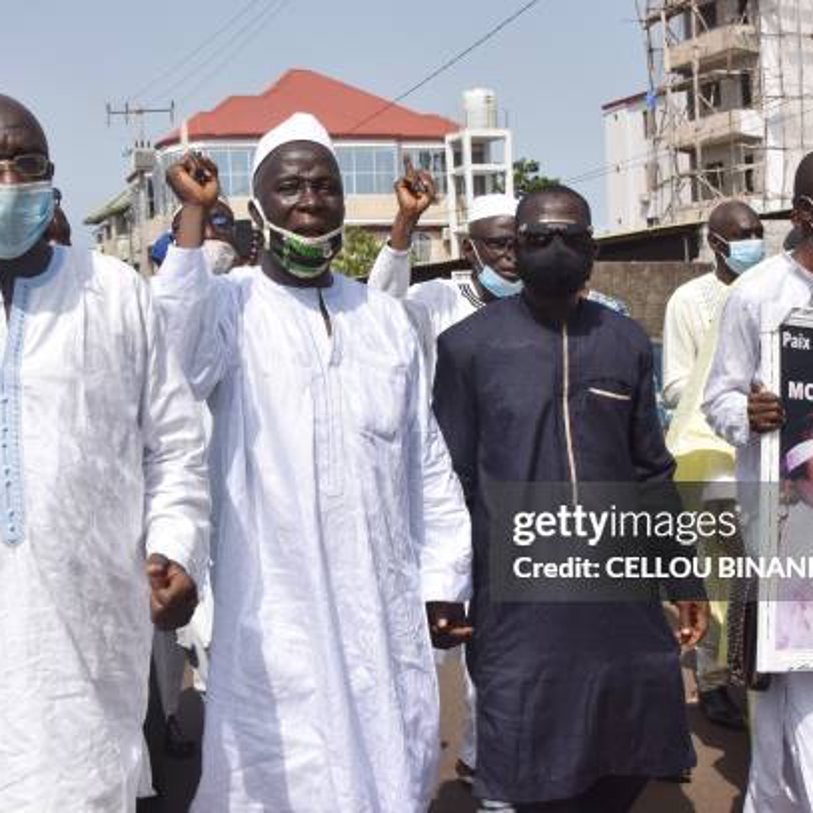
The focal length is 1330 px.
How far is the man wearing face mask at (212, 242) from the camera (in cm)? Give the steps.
Edge pixels: (219, 200), (219, 274)
Physical span ~ 32.9 cm
Span in the image = 274 - 200 = 74 px
Distance from the camera = focal length * physical span / span in the image = 1330 * 32.9 / 74 = 591.3 cm
